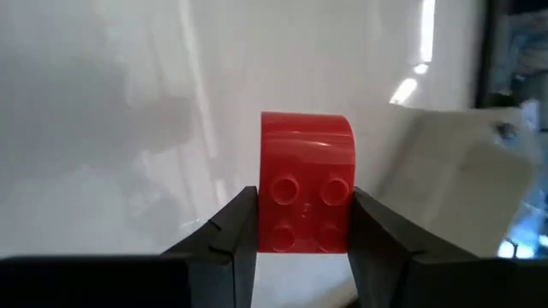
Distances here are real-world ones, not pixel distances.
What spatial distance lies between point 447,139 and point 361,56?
0.120 metres

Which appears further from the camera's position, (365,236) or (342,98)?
(342,98)

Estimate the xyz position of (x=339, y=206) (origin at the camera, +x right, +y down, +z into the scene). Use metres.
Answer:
(0.023, 0.018, 0.093)

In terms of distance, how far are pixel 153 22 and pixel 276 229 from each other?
13.8 centimetres

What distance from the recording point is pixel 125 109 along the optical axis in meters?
0.159

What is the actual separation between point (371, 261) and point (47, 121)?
16.3 cm

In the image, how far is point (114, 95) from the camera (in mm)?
155

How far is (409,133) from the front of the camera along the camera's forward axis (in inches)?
12.25

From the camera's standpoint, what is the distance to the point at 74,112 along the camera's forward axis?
0.146m

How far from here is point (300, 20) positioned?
0.209 m

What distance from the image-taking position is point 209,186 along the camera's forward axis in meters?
0.196

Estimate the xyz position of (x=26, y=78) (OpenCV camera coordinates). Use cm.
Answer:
(-11.9, -3.6, 13.4)

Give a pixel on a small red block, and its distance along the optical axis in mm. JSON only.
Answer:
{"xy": [305, 181], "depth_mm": 92}

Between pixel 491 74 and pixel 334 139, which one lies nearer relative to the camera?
pixel 334 139

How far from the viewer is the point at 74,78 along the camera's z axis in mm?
144

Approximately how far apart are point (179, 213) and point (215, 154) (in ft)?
0.153

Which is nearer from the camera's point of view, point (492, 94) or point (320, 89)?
point (320, 89)

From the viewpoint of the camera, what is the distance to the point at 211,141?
0.625ft
